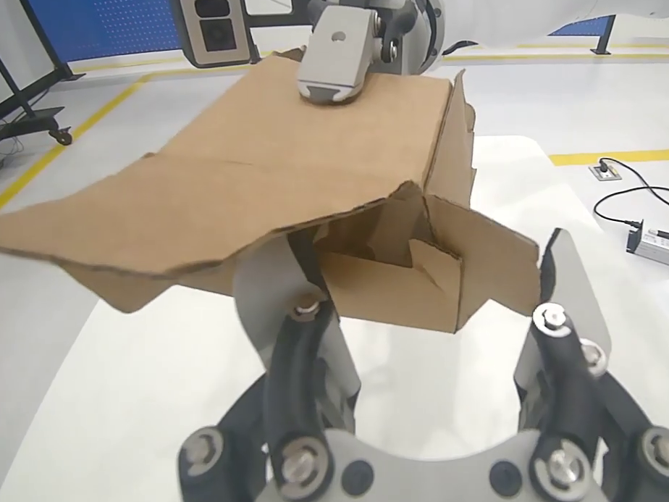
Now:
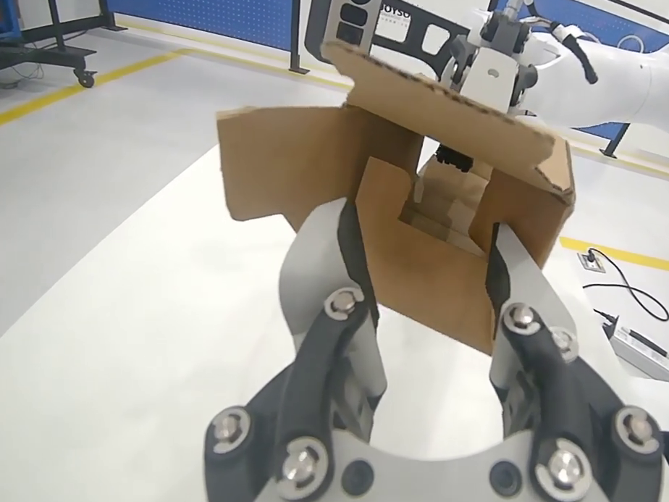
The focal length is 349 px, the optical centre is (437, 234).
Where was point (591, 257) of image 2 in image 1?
[603, 167]
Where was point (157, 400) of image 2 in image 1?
[189, 432]
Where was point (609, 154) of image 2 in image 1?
[602, 52]
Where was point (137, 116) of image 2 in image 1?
[123, 158]
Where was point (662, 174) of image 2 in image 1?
[663, 58]
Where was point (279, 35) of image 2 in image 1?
hidden
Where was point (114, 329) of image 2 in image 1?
[135, 378]
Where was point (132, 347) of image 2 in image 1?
[154, 390]
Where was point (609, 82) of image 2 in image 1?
out of view
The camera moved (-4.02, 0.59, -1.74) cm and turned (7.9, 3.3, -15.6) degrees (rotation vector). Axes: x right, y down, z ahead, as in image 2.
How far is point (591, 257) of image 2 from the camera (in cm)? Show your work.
Same point in image 1: (603, 167)
Lens distortion: small
Without the rotation = (603, 167) rotated by (-7.9, -3.3, 15.6) degrees = (583, 259)
Shift in x = 583 - 591 = -8 px, too small to triangulate
Depth by eye ≈ 177.8 cm
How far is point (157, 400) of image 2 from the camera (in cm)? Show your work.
Same point in image 1: (189, 432)
Lens distortion: too large to triangulate
Depth by eye ≈ 24.4 cm
